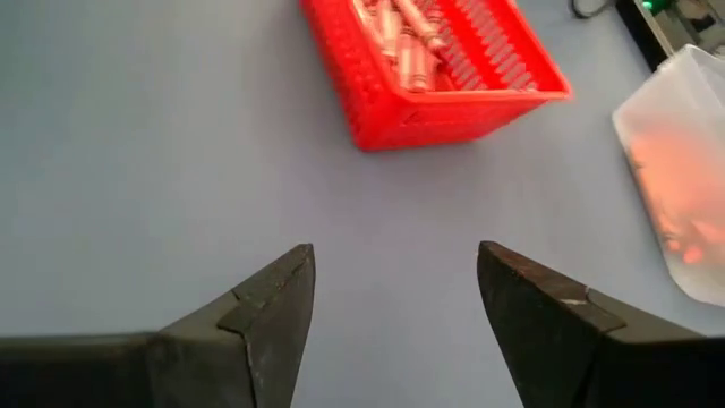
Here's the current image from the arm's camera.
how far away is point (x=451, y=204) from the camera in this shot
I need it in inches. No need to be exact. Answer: ~8 inches
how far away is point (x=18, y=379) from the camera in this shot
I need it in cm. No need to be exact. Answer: ~4 centimeters
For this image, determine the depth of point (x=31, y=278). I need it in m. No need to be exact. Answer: ~0.12 meters
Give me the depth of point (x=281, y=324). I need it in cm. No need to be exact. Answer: ~8 centimeters
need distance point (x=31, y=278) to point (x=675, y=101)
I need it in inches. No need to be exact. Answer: ~15 inches
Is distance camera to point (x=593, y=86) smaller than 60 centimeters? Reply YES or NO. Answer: YES
